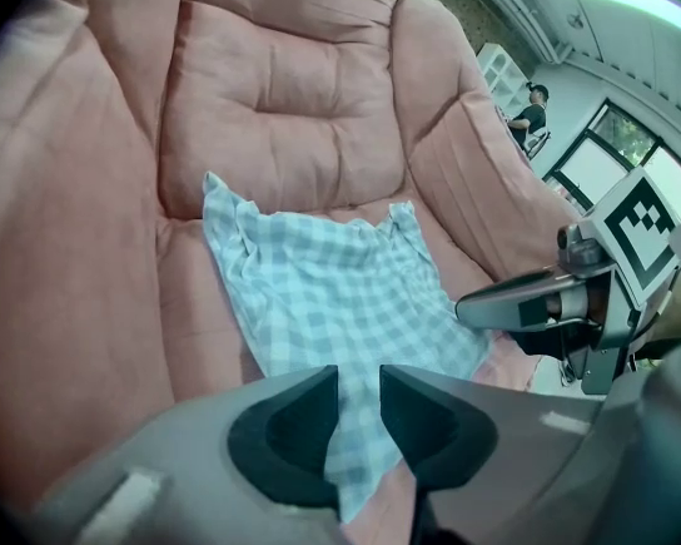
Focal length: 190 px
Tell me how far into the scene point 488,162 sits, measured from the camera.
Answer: 0.209 m
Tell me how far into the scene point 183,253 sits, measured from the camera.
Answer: 0.136 m
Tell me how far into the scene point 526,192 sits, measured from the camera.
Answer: 0.182 m
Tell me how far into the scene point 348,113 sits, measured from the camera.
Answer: 0.251 m
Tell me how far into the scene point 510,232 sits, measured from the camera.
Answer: 0.203 m
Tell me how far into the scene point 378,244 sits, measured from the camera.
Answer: 0.220 m
